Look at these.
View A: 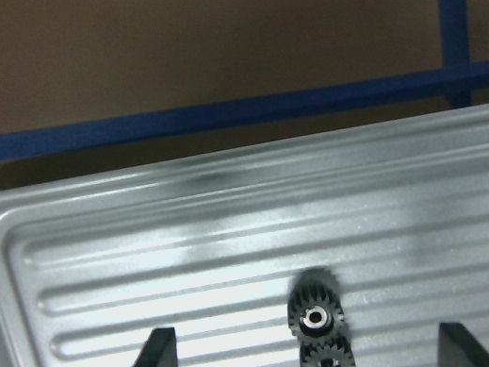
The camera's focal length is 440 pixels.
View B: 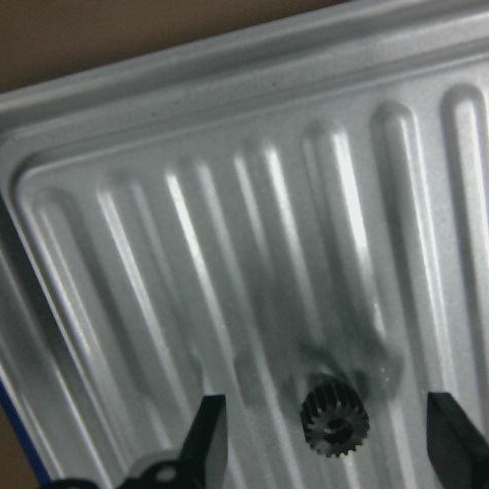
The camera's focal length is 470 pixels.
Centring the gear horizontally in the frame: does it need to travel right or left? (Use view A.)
Left
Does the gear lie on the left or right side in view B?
Right
